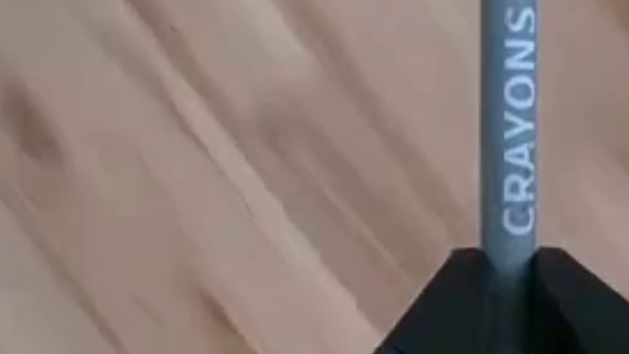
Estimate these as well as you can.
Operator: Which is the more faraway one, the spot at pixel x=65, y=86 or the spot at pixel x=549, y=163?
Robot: The spot at pixel x=65, y=86, by depth.
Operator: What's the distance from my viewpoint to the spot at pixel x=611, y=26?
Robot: Somewhere near 228 millimetres.
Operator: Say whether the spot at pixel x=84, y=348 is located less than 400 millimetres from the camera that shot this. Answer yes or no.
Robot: Yes
